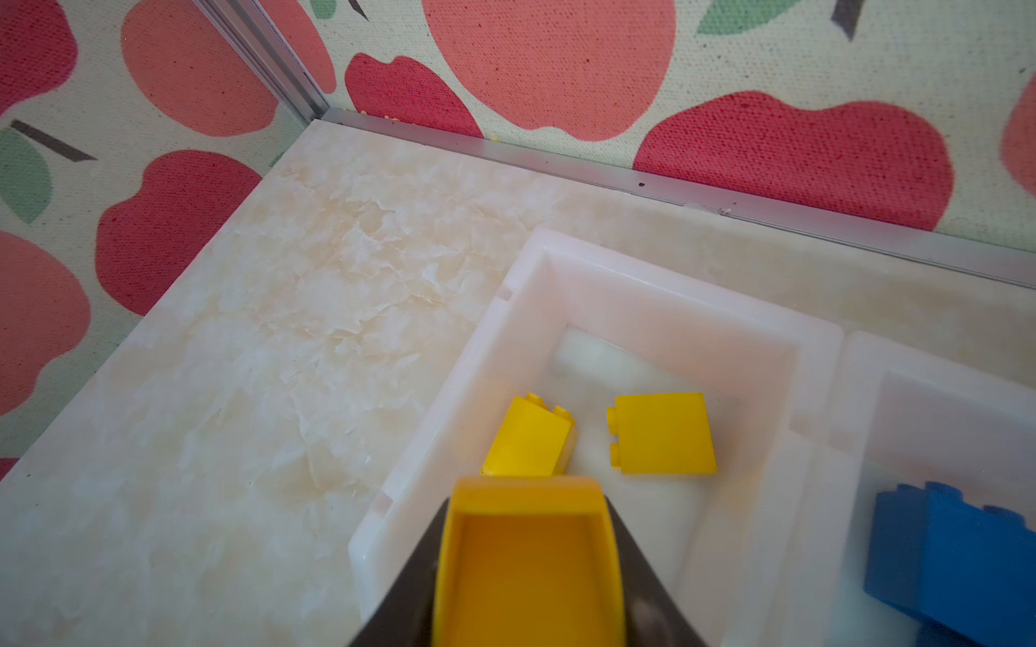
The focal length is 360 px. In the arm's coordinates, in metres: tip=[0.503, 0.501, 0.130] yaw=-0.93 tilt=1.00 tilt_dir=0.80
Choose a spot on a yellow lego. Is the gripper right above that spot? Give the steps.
Yellow lego: at (660, 425)
Going straight down, the gripper lands at: (518, 515)
Gap right in the image: about 0.047 m
Gap up in the image: about 0.034 m
Image right, in the arm's axes = (cos(yaw), sin(yaw)) = (cos(-0.93), sin(-0.93)) = (0.598, -0.802)
Image up, in the arm's axes = (-sin(yaw), cos(yaw)) = (0.802, 0.598)
Move = gap right * image right + gap up * image up = 0.047 * (0.598, -0.802) + 0.034 * (0.802, 0.598) = (0.055, -0.017) m
New position = tip + move = (0.503, 0.501) + (0.055, -0.017) = (0.558, 0.484) m
Length of the move = sqrt(0.055^2 + (-0.017)^2) = 0.058 m
Lined up (within 0.02 m)? 0.058 >= 0.02, so no
